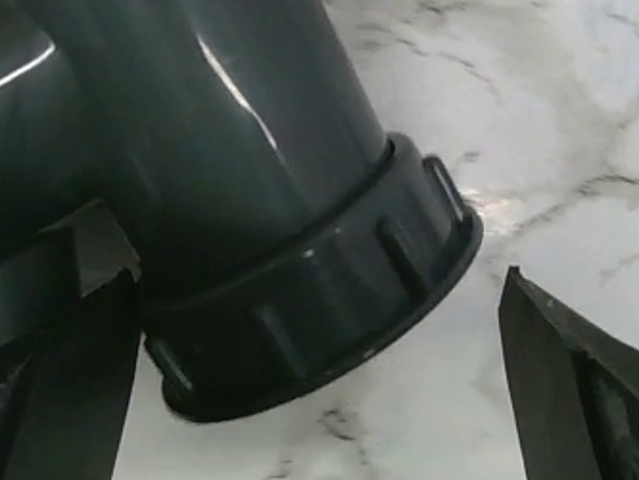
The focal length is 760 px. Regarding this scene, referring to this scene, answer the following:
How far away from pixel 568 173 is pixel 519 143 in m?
0.016

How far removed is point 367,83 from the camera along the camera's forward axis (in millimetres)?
170

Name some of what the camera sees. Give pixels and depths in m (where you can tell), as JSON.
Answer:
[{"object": "black ring nut", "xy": [309, 287]}, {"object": "dark grey branched pipe fitting", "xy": [173, 64], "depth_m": 0.108}]

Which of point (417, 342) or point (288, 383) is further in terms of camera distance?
point (417, 342)

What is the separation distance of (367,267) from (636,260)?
0.113m

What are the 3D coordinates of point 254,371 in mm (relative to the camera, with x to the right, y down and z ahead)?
(-10, 20, 118)

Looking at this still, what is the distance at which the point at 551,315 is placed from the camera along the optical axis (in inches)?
4.78

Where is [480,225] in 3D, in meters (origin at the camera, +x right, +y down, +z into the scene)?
(0.029, -0.003, 0.136)

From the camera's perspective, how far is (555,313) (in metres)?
0.123

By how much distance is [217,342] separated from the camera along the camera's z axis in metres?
0.118

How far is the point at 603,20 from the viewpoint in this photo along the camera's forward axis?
0.567 ft

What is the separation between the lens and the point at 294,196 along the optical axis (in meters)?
0.115

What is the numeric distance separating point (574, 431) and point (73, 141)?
0.277 ft

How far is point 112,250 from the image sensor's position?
174mm

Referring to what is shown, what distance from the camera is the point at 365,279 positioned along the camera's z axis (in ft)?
0.380

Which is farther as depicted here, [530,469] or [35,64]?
[530,469]

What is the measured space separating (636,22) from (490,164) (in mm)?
48

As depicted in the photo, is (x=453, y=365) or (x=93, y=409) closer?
(x=93, y=409)
